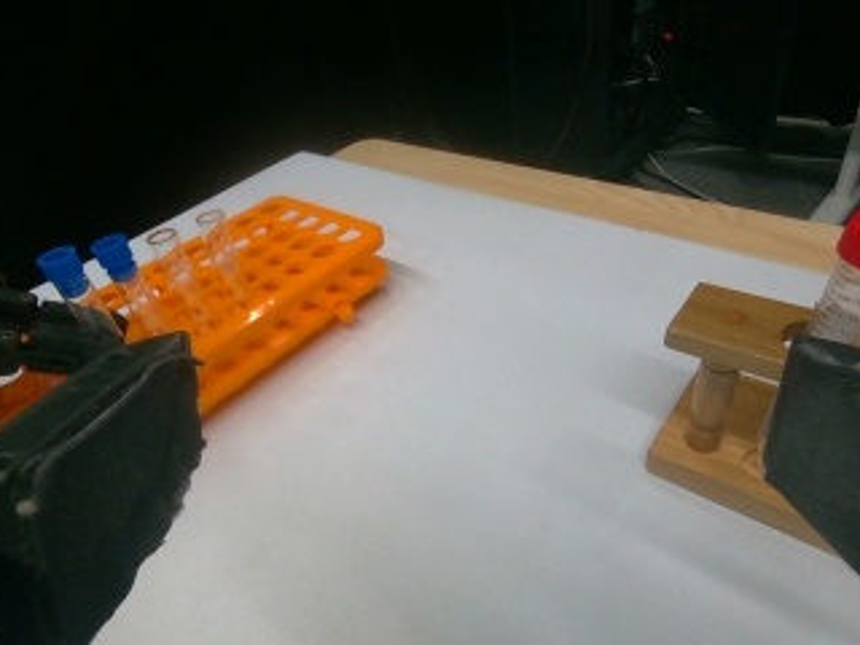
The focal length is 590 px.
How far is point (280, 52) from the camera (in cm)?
133.0
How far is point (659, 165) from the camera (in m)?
1.83
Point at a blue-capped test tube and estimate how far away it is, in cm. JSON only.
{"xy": [60, 262], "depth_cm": 26.4}
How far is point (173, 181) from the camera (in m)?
1.15
